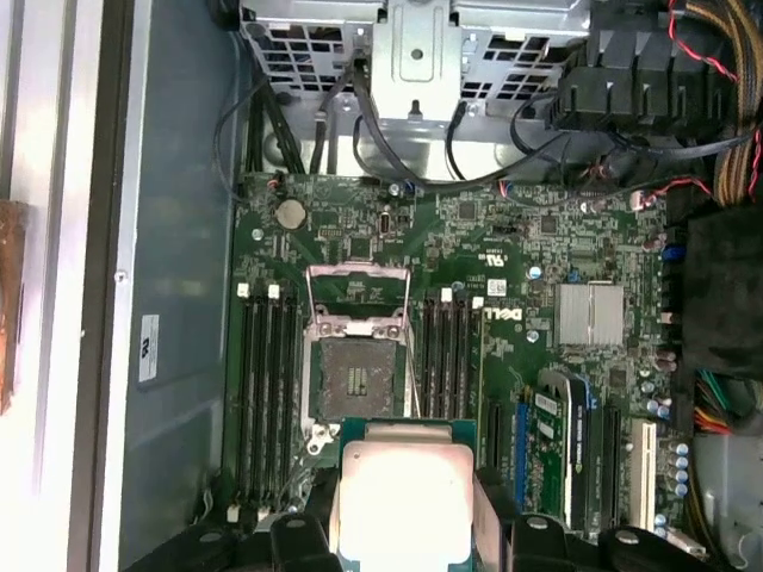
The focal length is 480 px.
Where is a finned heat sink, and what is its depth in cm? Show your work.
Pixel: (590, 312)
Edge pixels: (557, 314), (622, 314)
Size in the image = 622 - 557 = 65 px
Physical size ≈ 4.5 cm
Depth = focal length · physical size / size in the image = 480 · 4.5 / 65 = 33.2 cm
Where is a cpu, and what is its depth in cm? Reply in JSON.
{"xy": [404, 502], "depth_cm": 14.7}
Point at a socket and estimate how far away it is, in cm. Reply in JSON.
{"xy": [359, 371], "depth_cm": 32.5}
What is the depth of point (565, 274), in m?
0.33
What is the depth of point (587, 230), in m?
0.33
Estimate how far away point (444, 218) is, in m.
0.33
